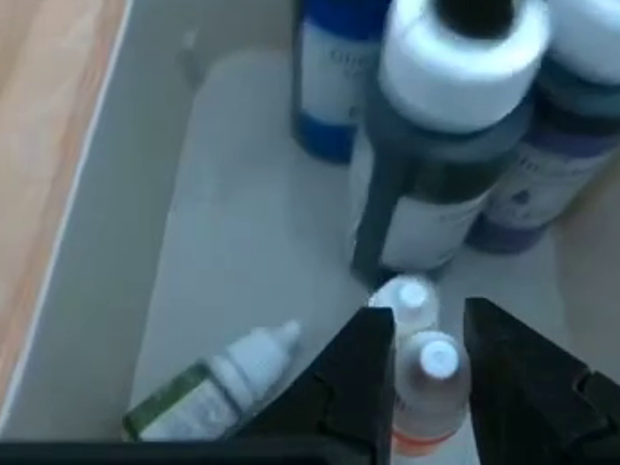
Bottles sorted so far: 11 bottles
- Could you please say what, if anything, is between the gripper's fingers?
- A small bottle with a white tip and an orange band near its lower part is between the fingers.
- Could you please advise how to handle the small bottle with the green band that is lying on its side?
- Grasp it gently across its body, without squeezing hard, so that nothing leaks from its nozzle.
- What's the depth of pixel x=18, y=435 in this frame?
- 4 inches.
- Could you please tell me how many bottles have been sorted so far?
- 11 bottles
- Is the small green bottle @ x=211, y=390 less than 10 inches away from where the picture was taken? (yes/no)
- Yes.
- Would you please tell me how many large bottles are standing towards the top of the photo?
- There are three large bottles standing there.
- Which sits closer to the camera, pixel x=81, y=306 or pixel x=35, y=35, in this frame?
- Pixel x=81, y=306.
